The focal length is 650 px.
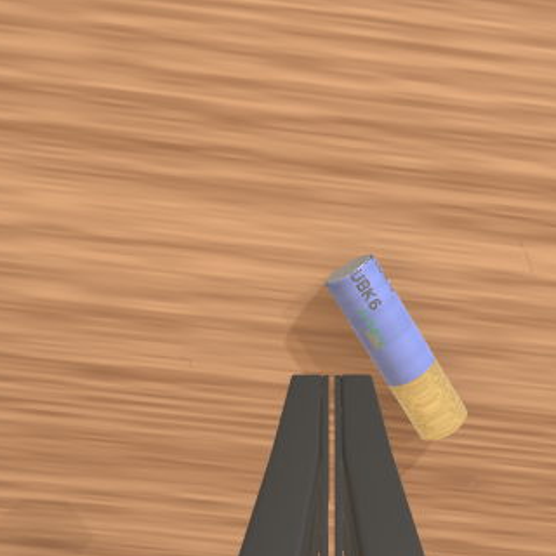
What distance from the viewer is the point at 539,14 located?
15.4 centimetres

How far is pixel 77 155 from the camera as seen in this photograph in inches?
6.62

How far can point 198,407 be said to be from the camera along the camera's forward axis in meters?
0.18

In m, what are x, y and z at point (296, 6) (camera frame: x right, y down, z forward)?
(0.005, -0.065, 0.157)

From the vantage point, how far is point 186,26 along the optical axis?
16.0 cm

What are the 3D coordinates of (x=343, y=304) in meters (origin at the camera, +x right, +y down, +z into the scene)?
(0.016, 0.007, 0.161)

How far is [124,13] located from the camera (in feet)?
0.53

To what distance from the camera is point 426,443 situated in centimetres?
18.0

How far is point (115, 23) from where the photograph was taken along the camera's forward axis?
6.33 inches

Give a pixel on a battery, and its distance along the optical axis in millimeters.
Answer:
(397, 348), 160 millimeters

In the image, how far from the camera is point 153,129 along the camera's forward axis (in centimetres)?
16.6
